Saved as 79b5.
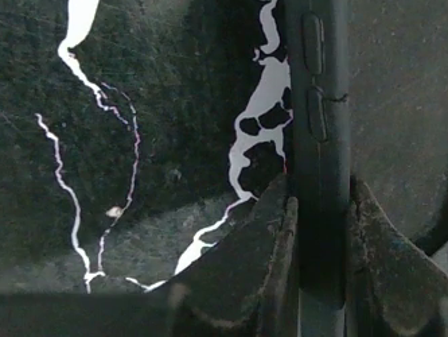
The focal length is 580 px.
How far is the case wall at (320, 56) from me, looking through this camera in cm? 11.0
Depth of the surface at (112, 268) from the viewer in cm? 15.7
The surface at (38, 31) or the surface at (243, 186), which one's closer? surface at (38, 31)
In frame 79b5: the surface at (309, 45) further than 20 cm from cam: No
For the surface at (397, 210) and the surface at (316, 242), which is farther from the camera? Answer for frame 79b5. surface at (397, 210)
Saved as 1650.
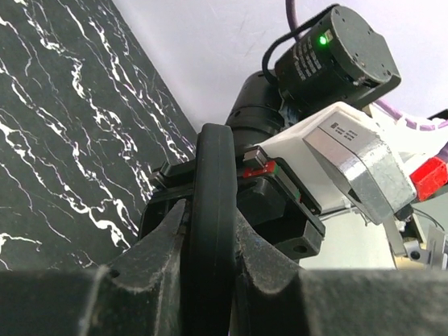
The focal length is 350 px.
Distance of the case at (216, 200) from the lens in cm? 9.9
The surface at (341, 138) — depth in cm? 16.2
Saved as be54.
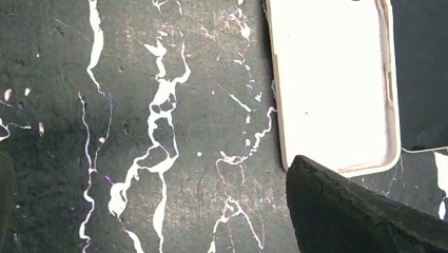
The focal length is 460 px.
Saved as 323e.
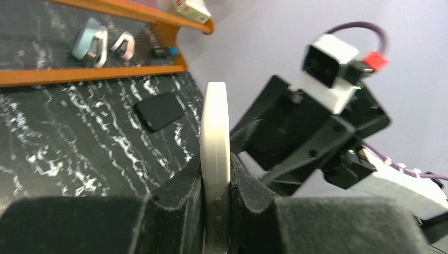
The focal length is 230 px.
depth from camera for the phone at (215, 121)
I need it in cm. 10.0
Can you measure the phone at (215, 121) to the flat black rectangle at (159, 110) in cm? 47.6
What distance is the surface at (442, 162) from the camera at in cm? 62.1
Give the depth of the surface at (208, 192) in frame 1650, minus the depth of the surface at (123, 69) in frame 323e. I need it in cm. -38.6
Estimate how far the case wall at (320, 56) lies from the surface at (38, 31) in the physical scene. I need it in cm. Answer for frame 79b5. 5.4
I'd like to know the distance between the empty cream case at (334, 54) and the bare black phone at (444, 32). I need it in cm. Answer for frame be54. 7.1
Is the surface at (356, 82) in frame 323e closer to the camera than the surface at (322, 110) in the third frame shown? Yes
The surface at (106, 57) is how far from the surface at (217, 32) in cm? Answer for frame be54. 7.1
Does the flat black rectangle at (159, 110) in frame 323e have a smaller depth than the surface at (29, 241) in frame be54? No
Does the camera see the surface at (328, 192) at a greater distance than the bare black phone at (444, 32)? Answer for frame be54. No
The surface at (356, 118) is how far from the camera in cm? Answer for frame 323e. 28.1
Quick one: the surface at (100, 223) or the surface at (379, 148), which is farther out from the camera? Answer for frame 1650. surface at (100, 223)
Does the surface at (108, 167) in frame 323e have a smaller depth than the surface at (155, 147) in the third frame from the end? Yes
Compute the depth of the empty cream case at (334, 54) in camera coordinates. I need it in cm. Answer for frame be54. 30.0
